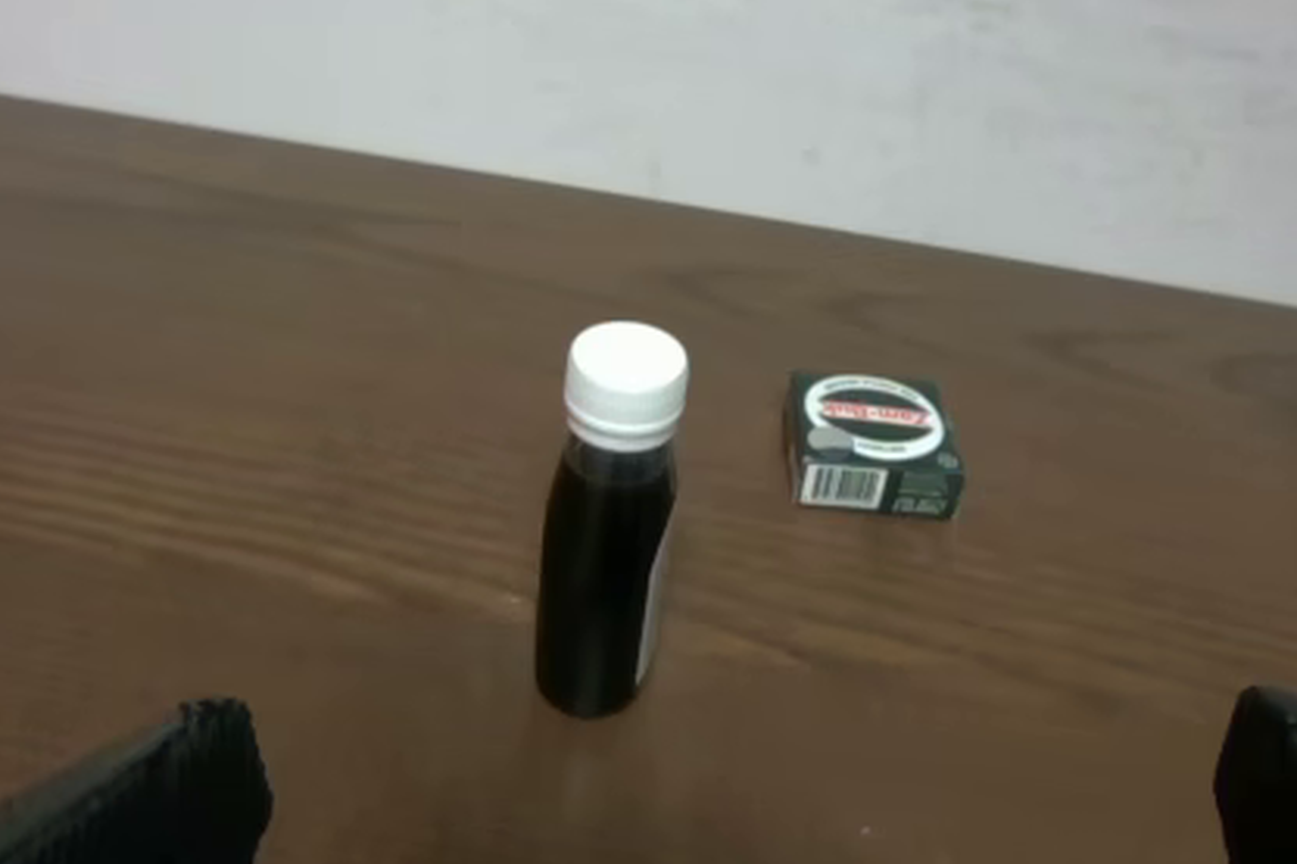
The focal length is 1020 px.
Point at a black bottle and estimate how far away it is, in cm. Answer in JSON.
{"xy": [612, 566], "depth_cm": 26.4}
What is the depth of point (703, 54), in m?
0.56
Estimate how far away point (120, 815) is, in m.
0.07
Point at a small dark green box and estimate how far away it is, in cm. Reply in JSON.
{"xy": [874, 438], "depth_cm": 38.6}
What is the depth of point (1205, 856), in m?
0.28
